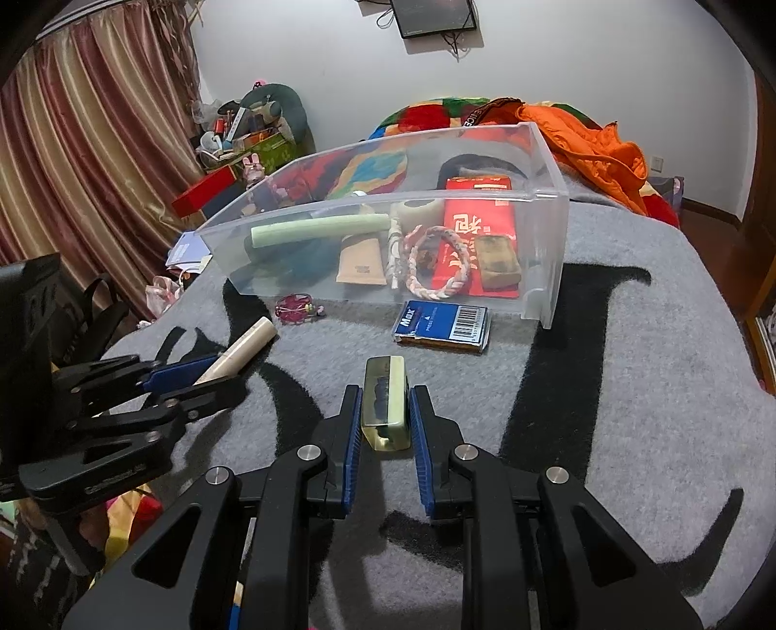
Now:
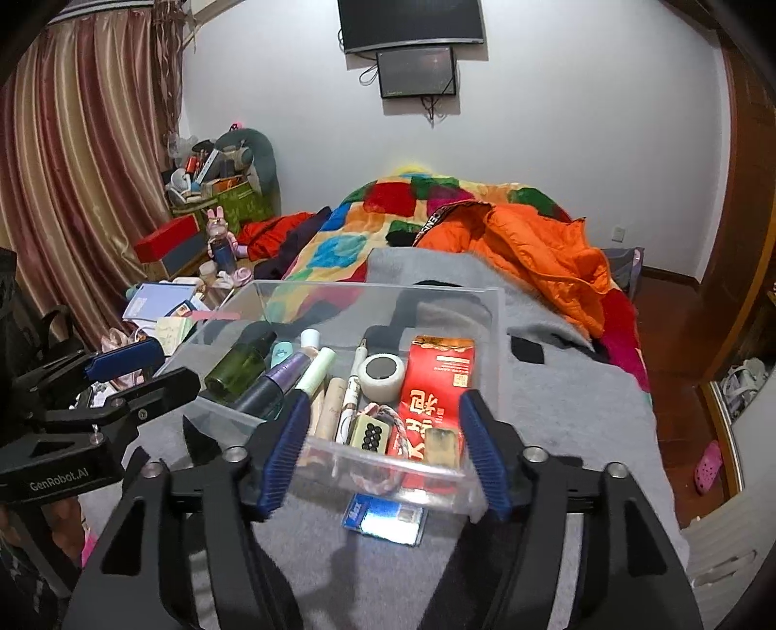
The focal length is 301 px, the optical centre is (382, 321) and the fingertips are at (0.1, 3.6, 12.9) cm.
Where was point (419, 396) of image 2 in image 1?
[462, 219]
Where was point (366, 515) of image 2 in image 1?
[421, 319]
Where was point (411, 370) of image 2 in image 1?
[451, 199]
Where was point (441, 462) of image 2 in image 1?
[497, 261]
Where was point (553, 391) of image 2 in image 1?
[602, 219]
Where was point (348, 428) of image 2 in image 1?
[396, 249]
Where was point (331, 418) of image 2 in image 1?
[379, 253]
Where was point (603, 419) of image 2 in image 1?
[659, 247]
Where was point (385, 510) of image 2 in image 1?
[442, 313]
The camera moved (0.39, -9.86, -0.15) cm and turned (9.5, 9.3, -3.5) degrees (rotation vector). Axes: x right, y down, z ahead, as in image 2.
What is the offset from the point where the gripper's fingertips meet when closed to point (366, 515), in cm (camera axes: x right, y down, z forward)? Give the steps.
Match in image 1: (421, 319)
Lens distortion: too large to triangulate
Depth by eye ≈ 16.4 cm
Right of the camera ≈ -1.0 cm
Down from the camera ≈ 12.5 cm
From the fingertips = (right, down, depth) − fingertips = (-1.0, 12.5, 16.4) − (0.1, 3.6, 12.9) = (-1.1, 8.9, 3.5) cm
Between the fingers? no
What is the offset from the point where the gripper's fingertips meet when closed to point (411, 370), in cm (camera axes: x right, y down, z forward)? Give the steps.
Match in image 1: (451, 199)
Lens distortion: too large to triangulate
Depth by eye ≈ 24.2 cm
Right of the camera = (x − centre x) × depth / focal length = (411 − 382) × 24.2 / 301 = 2.3 cm
Down from the camera = (y − centre y) × depth / focal length = (370 − 321) × 24.2 / 301 = 3.9 cm
From the fingertips = (right, down, depth) − fingertips = (2.3, 3.9, 24.2) − (0.1, 3.6, 12.9) = (2.2, 0.3, 11.3) cm
Between the fingers? no
